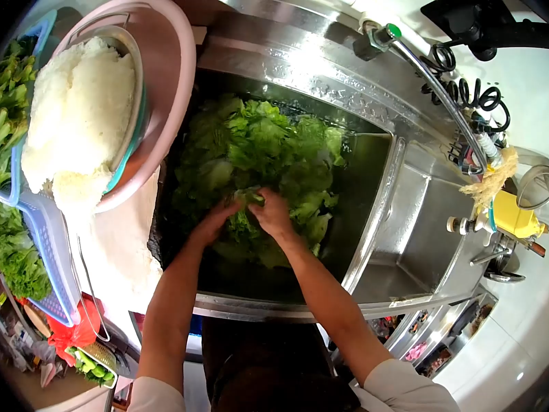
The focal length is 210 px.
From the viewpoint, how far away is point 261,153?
20.50 inches

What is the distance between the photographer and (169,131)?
206 millimetres

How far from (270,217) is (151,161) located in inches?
11.91

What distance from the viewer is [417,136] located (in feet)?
1.300

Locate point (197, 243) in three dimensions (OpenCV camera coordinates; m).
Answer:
(-0.170, 0.082, 0.439)

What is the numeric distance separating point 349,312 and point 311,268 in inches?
4.71

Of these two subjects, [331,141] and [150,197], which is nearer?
[150,197]

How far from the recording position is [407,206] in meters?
0.793

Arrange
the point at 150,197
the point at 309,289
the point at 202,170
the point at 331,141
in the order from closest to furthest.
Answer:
the point at 150,197 → the point at 309,289 → the point at 202,170 → the point at 331,141

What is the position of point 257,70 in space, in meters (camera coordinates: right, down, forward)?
(-0.032, -0.237, 0.314)

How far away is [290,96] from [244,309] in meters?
0.537

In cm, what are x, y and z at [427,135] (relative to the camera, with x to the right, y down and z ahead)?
(37.1, -17.5, 39.6)

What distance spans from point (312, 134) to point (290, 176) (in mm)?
131

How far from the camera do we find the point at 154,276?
38.9 cm

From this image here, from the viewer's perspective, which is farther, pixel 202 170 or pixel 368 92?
pixel 202 170

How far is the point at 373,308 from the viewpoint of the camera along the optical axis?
21.49 inches

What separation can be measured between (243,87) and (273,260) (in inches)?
19.26

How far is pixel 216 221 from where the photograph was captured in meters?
0.474

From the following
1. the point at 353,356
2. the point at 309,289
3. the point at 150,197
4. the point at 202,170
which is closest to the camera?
the point at 353,356

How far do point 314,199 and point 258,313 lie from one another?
340 millimetres

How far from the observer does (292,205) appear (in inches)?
23.15

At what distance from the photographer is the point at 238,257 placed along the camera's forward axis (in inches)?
22.99
